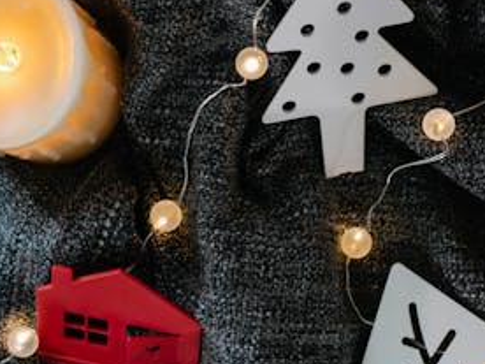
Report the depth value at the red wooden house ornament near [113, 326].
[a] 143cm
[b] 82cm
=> b
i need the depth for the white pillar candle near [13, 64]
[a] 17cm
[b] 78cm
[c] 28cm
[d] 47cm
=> b
